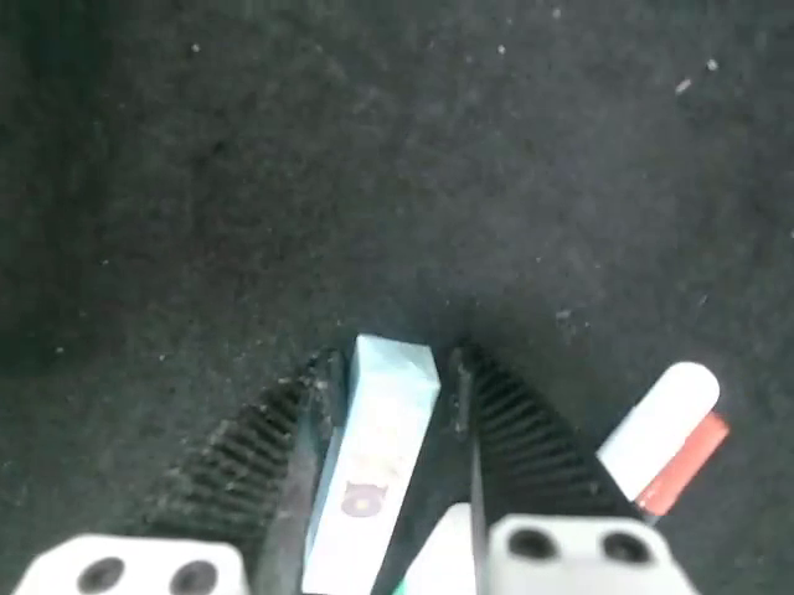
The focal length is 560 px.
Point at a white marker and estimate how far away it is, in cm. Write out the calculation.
Position in the image: (649, 436)
Edge pixels: (636, 406), (682, 446)
Size in the image = sqrt((682 - 636)^2 + (446 - 406)^2) = 61 px
Physical size ≈ 1.3 cm
Depth = focal length * physical size / size in the image = 560 * 1.3 / 61 = 11.9 cm
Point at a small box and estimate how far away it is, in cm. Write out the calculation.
Position in the image: (395, 384)
Edge pixels: (327, 459), (408, 480)
Size in the image = sqrt((408 - 327)^2 + (480 - 459)^2) = 84 px
Physical size ≈ 1.8 cm
Depth = focal length * physical size / size in the image = 560 * 1.8 / 84 = 12.0 cm
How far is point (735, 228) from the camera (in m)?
0.110
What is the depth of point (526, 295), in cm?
11.4
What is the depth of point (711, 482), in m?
0.134
